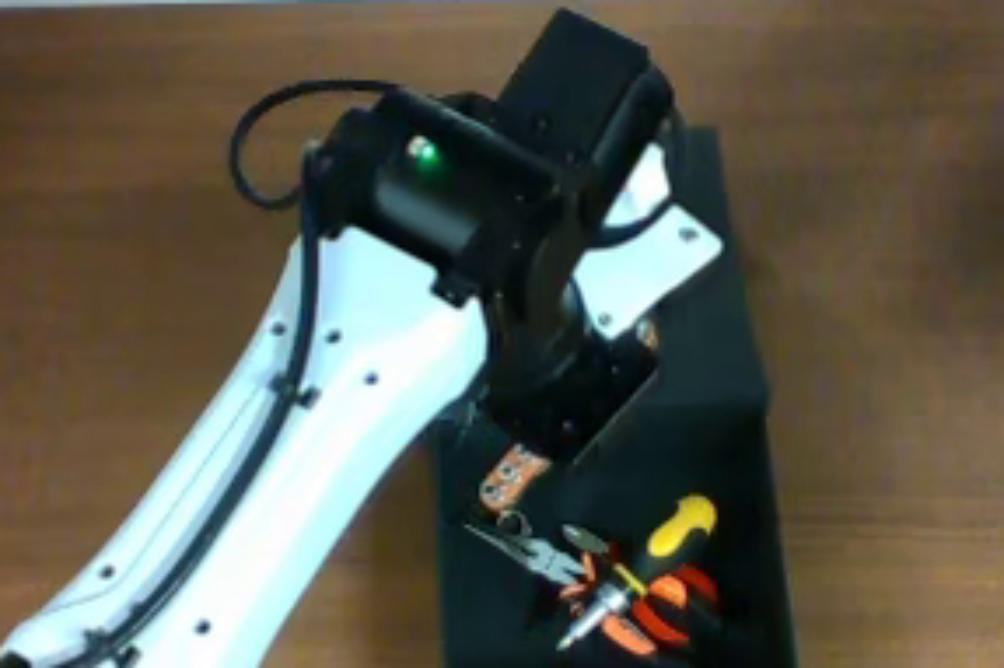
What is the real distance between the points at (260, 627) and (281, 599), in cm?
1.2
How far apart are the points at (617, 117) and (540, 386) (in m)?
0.120
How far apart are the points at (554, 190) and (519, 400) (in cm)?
16.7
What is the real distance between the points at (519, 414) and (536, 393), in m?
0.017
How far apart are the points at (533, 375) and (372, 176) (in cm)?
15.6
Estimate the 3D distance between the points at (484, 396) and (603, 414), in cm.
5.3
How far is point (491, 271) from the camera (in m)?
0.501
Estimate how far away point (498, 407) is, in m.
0.685
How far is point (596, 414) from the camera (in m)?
0.675
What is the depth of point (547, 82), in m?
0.578
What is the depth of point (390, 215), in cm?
50.7
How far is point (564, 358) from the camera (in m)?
0.652
